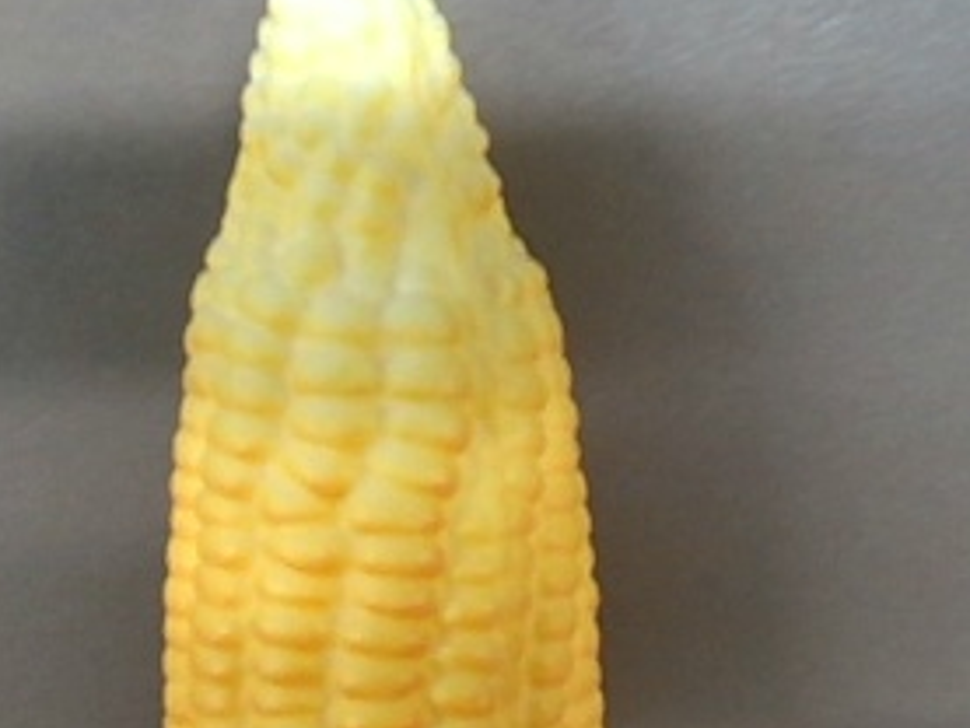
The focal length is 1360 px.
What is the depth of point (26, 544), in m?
0.165
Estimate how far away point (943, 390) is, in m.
0.151
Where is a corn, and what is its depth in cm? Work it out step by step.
Pixel: (379, 565)
Opposite edges: (166, 584), (593, 584)
Span in the image = 593 − 166 = 427 px
Real span ≈ 4.1 cm
Depth = focal length × real span ÷ span in the image = 1360 × 4.1 ÷ 427 = 13.1 cm
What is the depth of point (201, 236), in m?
0.153
